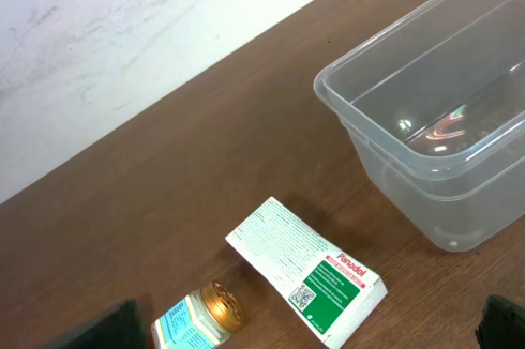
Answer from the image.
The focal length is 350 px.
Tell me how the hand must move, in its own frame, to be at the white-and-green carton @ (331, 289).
0.4 inches to the right, then 2.9 inches down, then 3.7 inches forward
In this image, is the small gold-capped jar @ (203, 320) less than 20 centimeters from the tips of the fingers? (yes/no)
Yes
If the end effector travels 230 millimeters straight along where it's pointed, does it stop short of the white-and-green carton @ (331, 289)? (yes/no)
No
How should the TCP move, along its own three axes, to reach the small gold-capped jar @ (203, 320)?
2.8 inches to the left, then 3.9 inches down, then 3.7 inches forward
